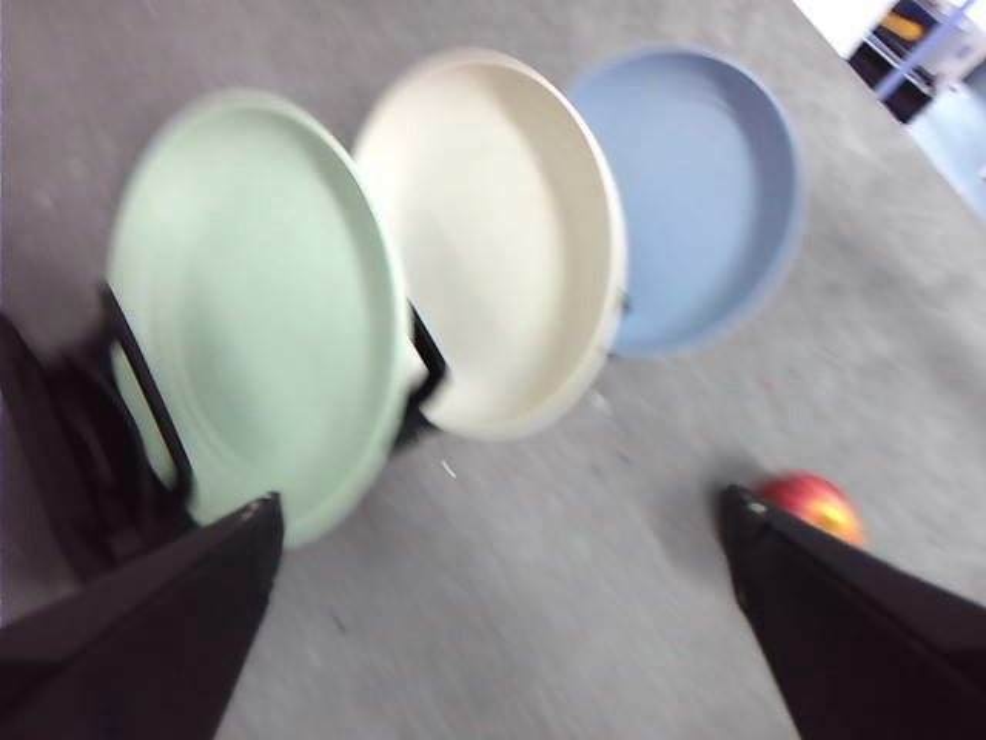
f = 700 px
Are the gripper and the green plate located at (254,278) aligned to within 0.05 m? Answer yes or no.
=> No
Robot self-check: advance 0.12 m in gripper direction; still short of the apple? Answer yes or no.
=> Yes
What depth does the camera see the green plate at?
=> 0.356 m
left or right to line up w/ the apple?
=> Right
